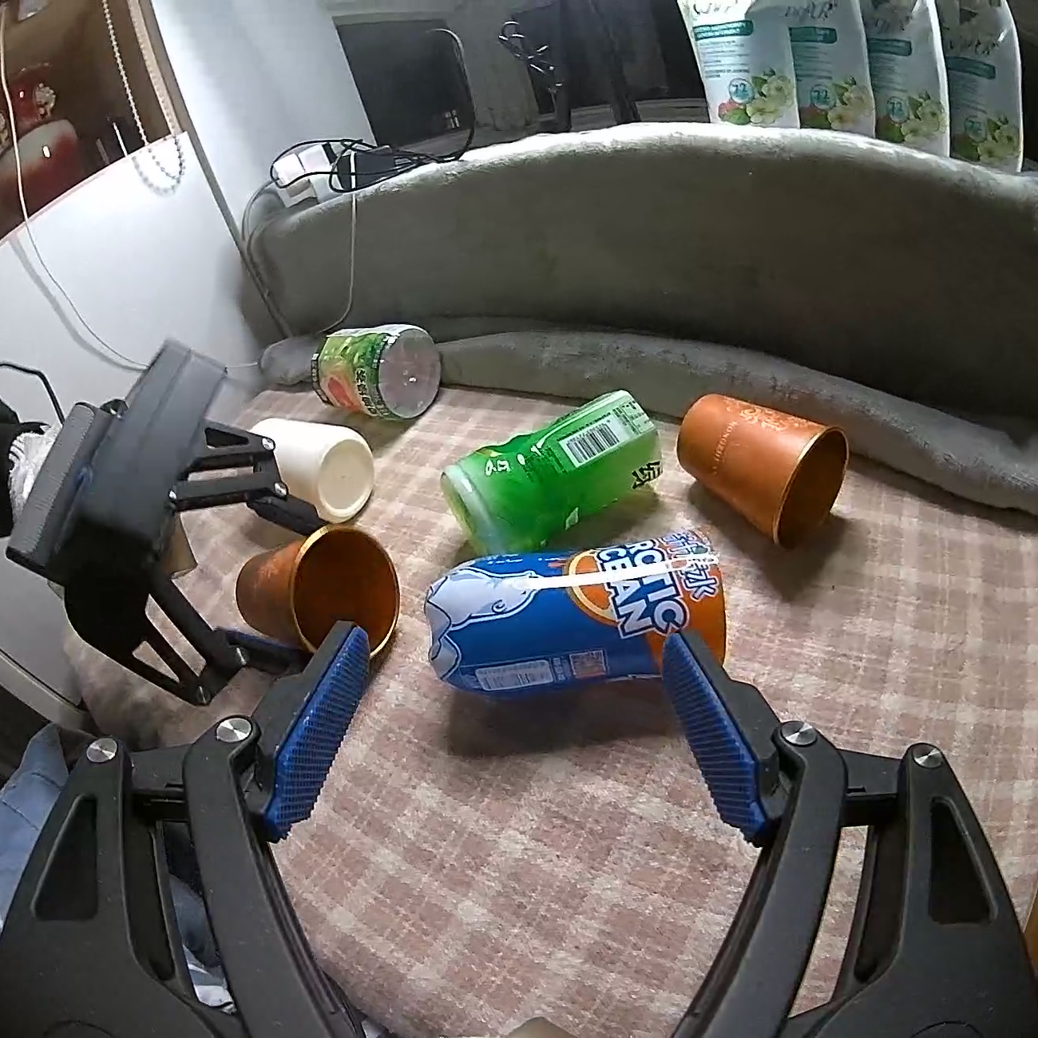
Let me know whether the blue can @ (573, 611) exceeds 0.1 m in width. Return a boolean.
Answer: False
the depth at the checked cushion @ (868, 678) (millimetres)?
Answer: That's 182 mm.
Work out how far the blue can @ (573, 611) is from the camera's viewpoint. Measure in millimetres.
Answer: Roughly 191 mm.
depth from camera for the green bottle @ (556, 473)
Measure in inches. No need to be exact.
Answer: It's about 10 in away.
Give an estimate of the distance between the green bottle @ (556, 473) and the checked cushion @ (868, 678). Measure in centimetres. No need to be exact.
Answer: That's roughly 20 cm.
